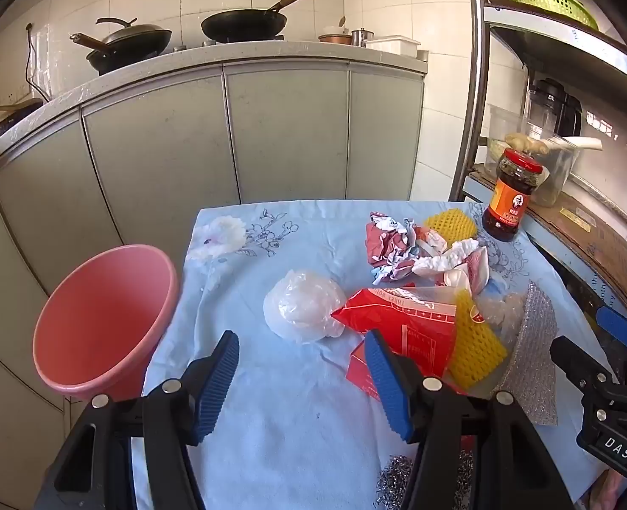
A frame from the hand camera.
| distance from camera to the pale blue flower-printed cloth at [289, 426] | 0.154 metres |
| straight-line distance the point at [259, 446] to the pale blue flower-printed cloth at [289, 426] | 0.026 metres |
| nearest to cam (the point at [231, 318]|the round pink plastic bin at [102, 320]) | the point at [231, 318] |
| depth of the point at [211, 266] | 0.270 metres |
